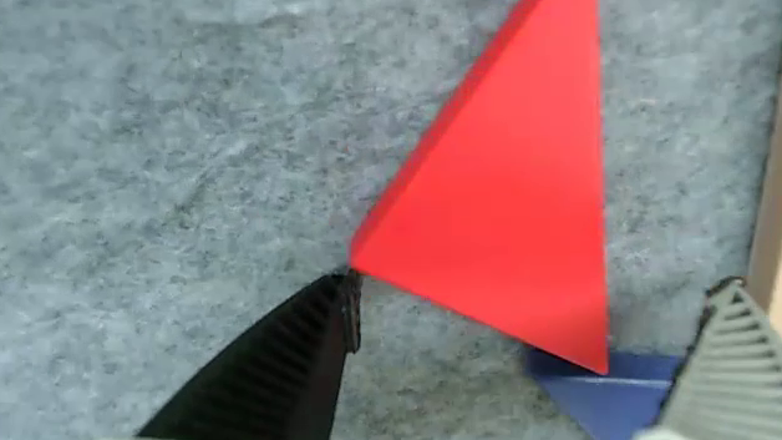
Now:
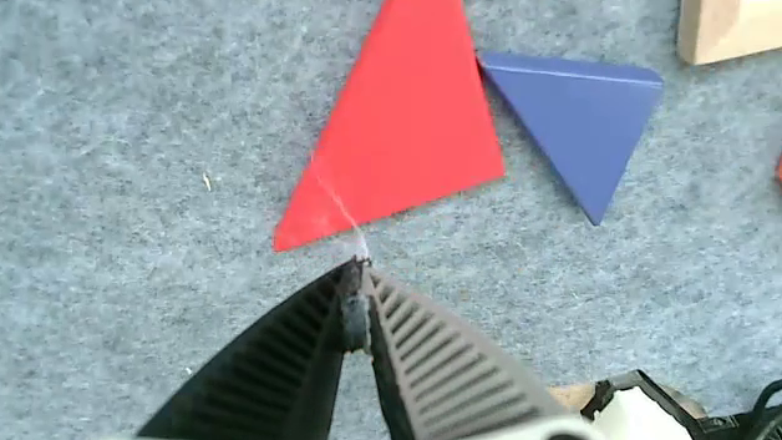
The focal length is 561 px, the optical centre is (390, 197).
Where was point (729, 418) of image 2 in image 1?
out of view
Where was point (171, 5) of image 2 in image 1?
[220, 320]
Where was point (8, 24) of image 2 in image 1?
[57, 334]
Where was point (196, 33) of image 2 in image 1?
hidden
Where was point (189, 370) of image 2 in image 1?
out of view
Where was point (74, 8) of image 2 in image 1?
[124, 323]
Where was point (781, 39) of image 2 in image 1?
out of view
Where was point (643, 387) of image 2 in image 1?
out of view
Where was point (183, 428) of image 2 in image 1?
on the gripper
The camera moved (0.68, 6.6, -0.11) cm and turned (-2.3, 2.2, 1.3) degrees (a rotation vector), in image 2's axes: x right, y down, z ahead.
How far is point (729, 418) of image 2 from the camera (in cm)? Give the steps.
Same point in image 1: out of view, so can't triangulate
Depth ≈ 25.0 cm
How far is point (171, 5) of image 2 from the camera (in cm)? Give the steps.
Same point in image 1: (220, 320)
Lens distortion: small
Without the rotation = (220, 320) rotated by (2.3, -2.2, -1.3) degrees = (200, 302)
Shift in y = 302 − 5 = 297 px
Pixels from centre = 302 − 197 = 105 px
Depth = (focal length × move down − pixels from centre × move ahead) ÷ shift = (561 × 6.6 − 105 × (-0.11)) ÷ 297 = (3702.6 − (-11.55)) ÷ 297 = 3714.15 ÷ 297 = 12.5 cm
